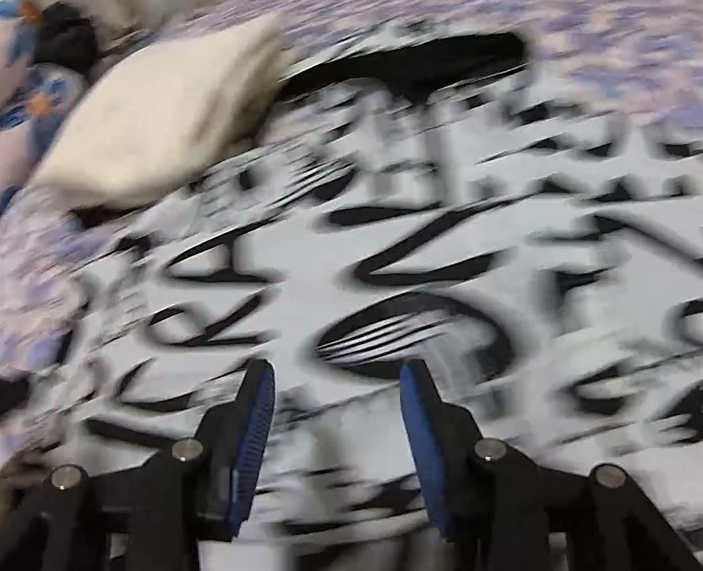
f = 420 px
Given point (121,340) and point (132,106), the farther one from the lens is point (132,106).
distance from point (672,420) to point (650,403) is roughly 0.6 inches
Point (444,68) appears at a camera distance of 13.5 inches.
Along the camera's viewing axis, point (508,17) is 16.7 inches out.
